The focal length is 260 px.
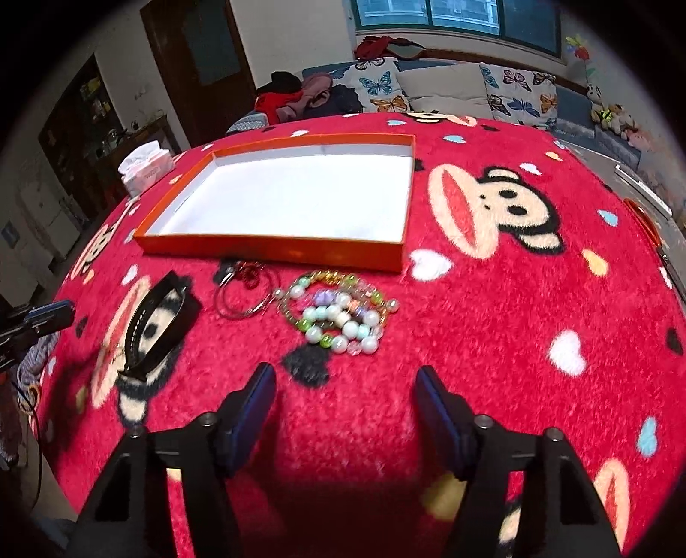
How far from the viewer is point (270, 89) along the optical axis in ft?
3.73

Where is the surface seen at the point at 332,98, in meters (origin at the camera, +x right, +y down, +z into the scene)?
(-0.067, -1.132, 1.198)

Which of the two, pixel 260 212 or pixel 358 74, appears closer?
pixel 260 212

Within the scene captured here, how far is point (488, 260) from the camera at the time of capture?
0.17 m

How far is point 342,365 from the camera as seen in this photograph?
0.15m

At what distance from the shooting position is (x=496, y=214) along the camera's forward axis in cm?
20.1

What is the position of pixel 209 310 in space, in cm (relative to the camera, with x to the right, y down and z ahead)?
(-10.3, 1.1, 18.4)

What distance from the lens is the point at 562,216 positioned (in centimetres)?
18.5

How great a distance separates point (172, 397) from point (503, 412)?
205 millimetres

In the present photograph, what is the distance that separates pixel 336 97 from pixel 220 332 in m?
1.54

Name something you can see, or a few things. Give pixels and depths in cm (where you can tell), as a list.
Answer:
- black band [161, 324]
- red charm [244, 292]: 19.2 cm

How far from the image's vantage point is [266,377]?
0.10m

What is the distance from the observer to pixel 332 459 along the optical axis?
0.374 feet

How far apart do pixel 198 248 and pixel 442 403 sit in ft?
0.75

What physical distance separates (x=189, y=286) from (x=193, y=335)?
5.5 cm

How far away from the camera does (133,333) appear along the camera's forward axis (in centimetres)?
17.4

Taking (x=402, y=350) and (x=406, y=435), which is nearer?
(x=406, y=435)

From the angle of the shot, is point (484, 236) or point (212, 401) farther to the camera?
point (484, 236)
